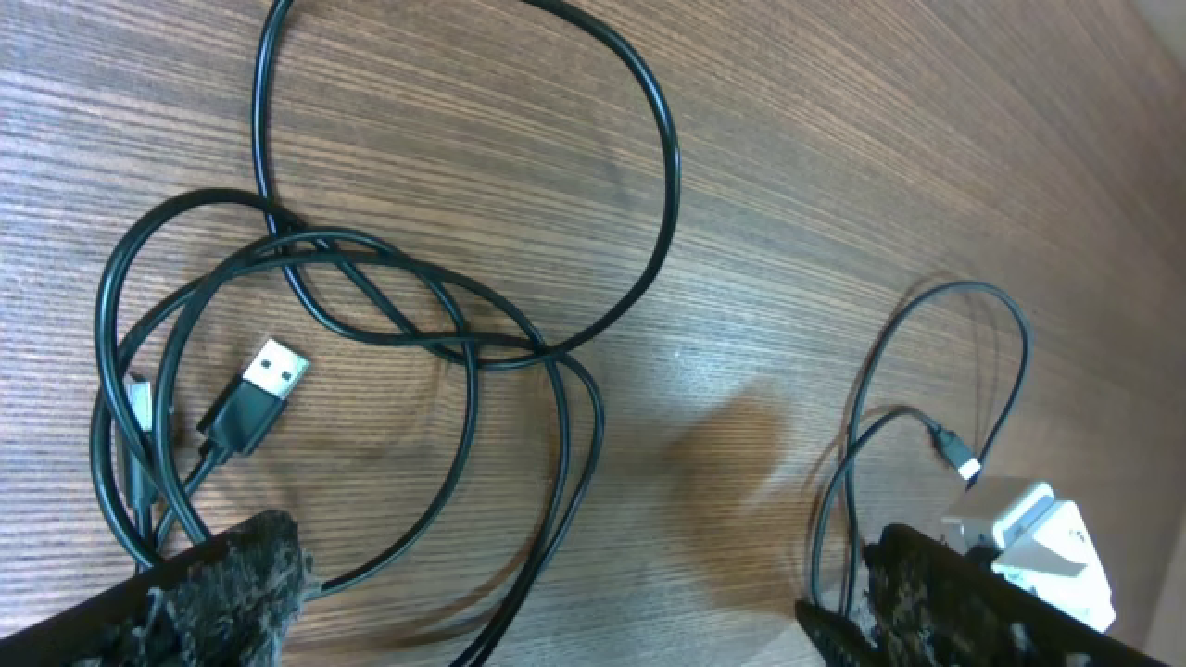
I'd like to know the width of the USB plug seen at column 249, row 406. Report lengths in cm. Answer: Approximately 1.5 centimeters.
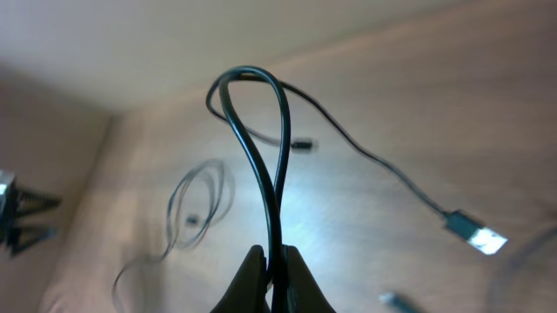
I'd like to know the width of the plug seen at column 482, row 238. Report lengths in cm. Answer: Approximately 2.0 centimeters.
